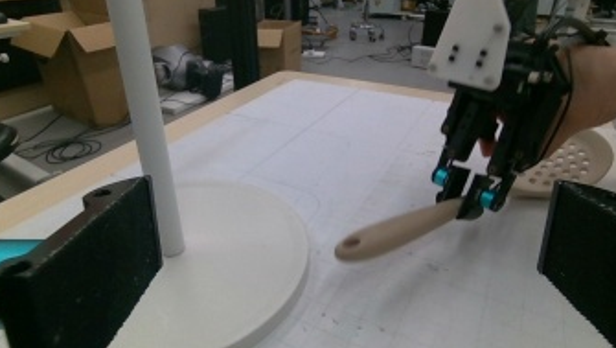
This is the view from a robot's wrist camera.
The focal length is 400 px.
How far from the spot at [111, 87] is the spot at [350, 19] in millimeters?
3001

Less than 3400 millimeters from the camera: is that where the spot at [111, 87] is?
Yes

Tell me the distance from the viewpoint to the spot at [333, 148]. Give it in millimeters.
510

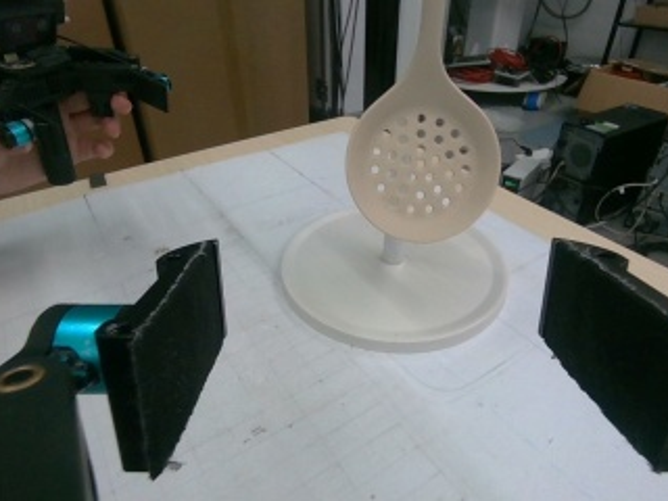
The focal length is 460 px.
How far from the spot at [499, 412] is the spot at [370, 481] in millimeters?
100

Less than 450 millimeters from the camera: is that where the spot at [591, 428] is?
Yes

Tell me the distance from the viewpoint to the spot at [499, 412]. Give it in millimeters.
299

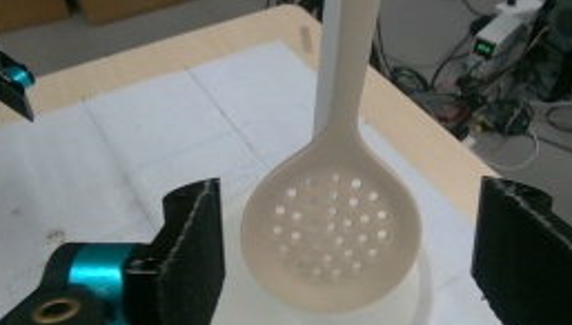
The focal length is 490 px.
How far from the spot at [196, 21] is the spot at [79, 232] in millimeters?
1564

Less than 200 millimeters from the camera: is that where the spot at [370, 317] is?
No

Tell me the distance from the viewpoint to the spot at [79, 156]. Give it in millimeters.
504

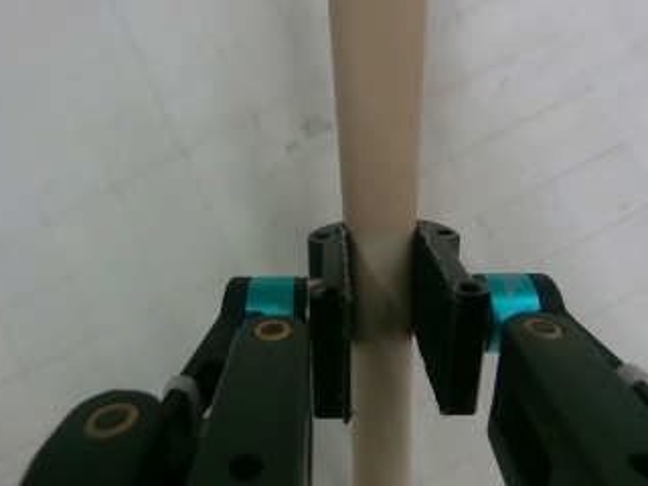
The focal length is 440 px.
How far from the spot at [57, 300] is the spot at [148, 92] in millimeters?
67

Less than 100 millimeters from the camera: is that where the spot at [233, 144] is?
No

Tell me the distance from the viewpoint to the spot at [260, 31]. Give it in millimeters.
134

